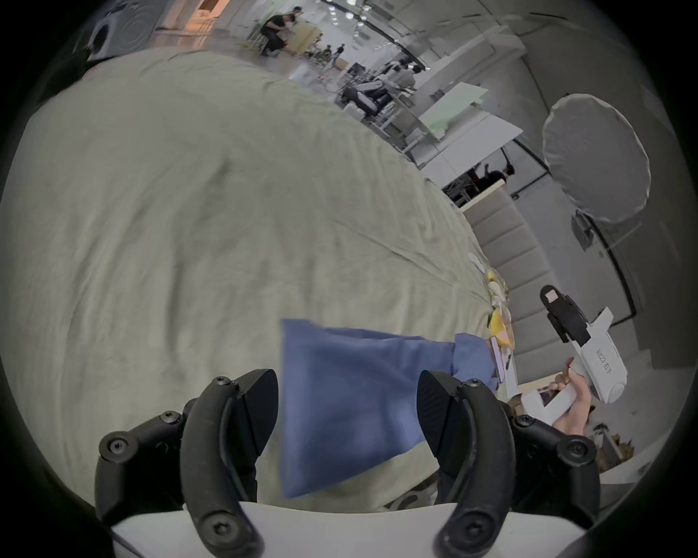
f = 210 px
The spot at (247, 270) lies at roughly 16.1 centimeters from the camera.
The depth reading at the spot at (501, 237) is 96.9 centimeters.
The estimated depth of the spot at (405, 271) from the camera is 33.4 centimeters.
